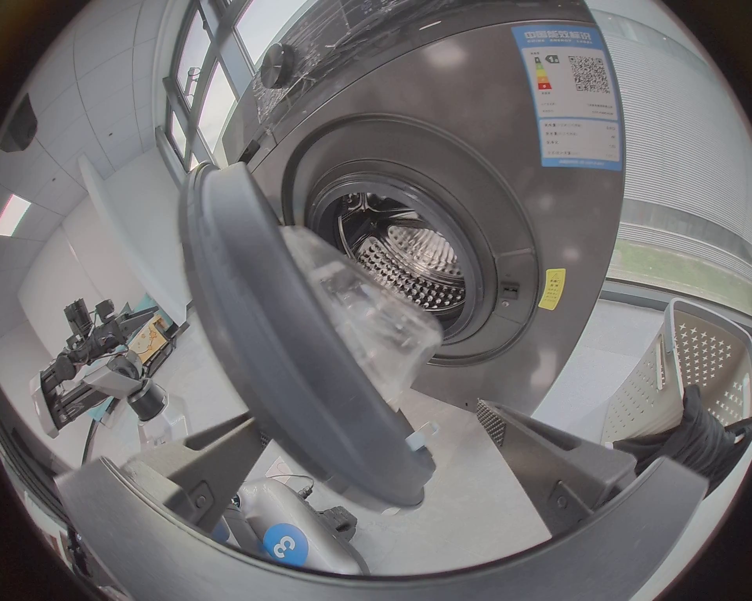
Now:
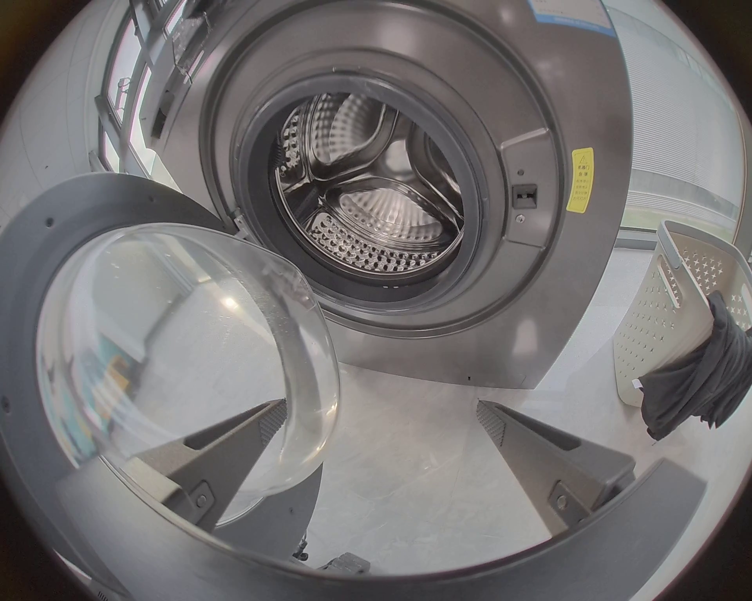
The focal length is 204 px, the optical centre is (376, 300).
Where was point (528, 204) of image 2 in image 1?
[512, 295]
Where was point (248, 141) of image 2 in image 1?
[321, 204]
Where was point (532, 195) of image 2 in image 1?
[516, 290]
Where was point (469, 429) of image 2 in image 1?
[457, 446]
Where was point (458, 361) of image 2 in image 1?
[459, 388]
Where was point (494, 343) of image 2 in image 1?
[486, 381]
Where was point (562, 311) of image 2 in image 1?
[539, 371]
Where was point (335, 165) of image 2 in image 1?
[387, 201]
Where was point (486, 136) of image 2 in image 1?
[486, 245]
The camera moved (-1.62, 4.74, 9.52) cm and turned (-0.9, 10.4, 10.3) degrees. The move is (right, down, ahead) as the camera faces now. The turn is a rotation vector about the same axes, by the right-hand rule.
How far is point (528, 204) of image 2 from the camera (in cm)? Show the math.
In image 1: (512, 295)
Lens distortion: too large to triangulate
Depth by eye ≈ 13.7 cm
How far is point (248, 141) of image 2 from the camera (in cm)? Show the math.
In image 1: (321, 204)
Lens distortion: too large to triangulate
Depth by eye ≈ 16.4 cm
